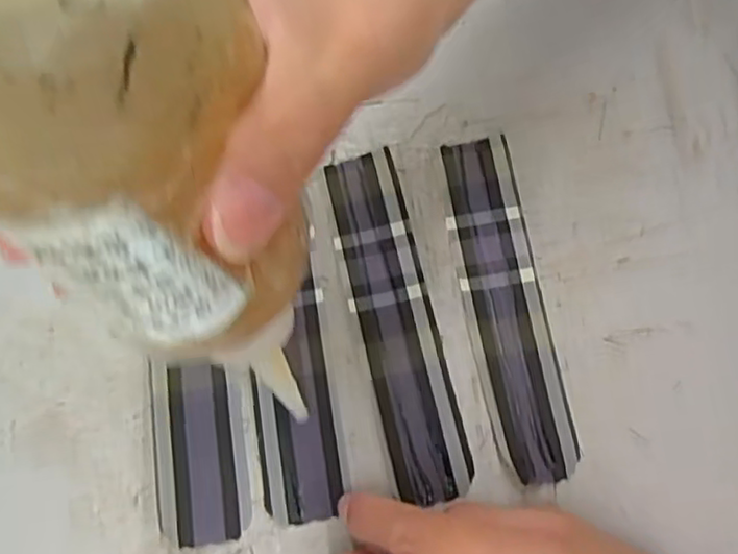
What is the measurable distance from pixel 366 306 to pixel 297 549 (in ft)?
0.308

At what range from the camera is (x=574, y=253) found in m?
0.277

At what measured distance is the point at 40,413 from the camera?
0.877 feet

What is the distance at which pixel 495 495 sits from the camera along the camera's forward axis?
0.824 ft

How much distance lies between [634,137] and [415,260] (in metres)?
0.109

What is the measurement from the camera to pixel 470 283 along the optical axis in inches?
10.93

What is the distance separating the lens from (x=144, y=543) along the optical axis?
25.2 cm

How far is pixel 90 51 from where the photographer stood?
4.41 inches

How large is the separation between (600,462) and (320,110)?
0.172m

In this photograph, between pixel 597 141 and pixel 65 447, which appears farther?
pixel 597 141

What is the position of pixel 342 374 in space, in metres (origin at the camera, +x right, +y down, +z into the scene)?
(-0.010, 0.037, 0.268)

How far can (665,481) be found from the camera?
24.4 centimetres

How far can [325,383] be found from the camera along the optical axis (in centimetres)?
26.8

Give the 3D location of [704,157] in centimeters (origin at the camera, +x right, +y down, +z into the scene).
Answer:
(14.3, -5.1, 28.9)

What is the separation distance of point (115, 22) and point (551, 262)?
202mm

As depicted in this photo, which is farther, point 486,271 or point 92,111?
point 486,271

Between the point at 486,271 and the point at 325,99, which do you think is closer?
the point at 325,99

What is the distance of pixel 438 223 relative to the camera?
287mm

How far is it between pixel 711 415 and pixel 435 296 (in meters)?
0.115

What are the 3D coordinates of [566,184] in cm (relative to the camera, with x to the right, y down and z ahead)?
(8.3, -3.9, 28.8)

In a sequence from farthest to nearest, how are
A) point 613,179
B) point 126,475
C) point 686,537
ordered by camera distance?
point 613,179 → point 126,475 → point 686,537

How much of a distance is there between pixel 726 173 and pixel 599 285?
0.076 m

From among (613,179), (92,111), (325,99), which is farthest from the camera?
(613,179)
